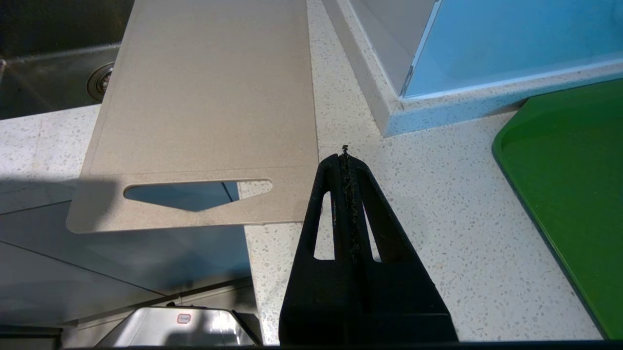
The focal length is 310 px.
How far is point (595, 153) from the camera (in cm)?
36.1
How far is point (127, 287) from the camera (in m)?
0.824
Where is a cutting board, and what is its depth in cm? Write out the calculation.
Position in the image: (209, 96)
Opposite edges: (98, 117), (313, 106)
Span in pixels = √((313 − 98)² + (117 − 106)²) = 215 px
Physical span ≈ 25.6 cm
Depth = focal length × physical span / span in pixels = 310 × 25.6 / 215 = 36.9 cm
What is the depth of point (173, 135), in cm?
35.6
